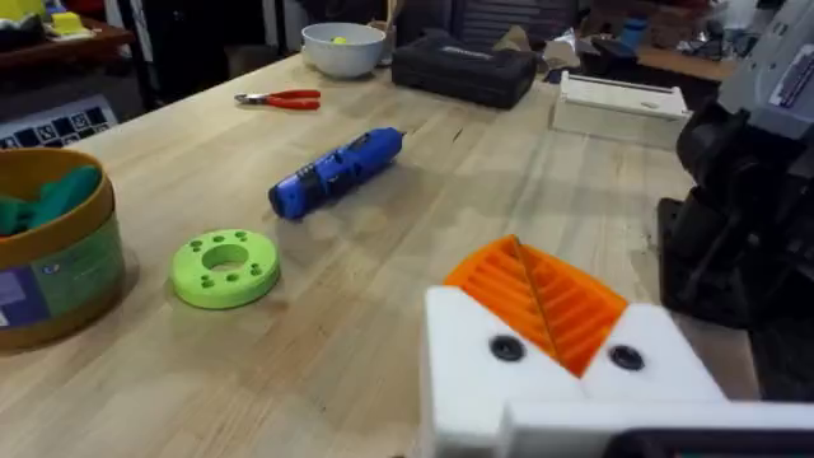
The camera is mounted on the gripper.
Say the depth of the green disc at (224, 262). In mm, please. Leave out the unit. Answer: 418
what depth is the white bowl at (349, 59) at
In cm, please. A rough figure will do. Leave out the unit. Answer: 81
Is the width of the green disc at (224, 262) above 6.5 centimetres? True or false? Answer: True
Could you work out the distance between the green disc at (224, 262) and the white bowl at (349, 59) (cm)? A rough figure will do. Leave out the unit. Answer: 51
